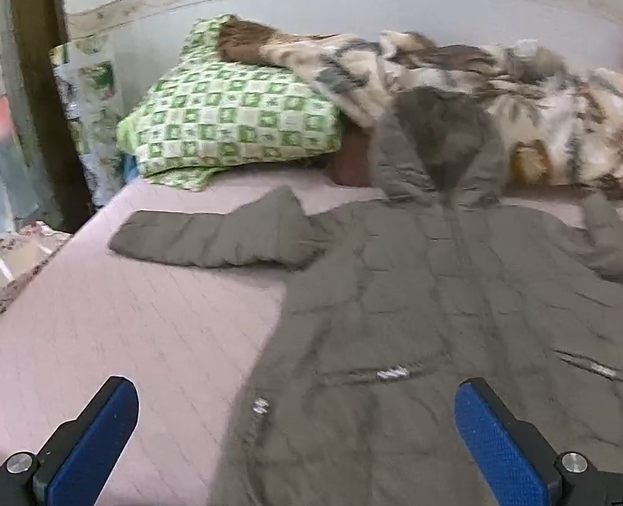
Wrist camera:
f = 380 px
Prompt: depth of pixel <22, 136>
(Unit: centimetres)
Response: About 84.5 cm.

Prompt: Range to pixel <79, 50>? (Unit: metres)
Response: About 0.854 m.

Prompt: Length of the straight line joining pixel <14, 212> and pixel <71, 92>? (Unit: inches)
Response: About 15.3 in.

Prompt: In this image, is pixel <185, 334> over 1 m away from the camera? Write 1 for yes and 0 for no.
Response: 0

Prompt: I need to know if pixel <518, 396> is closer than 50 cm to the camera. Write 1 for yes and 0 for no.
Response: 1

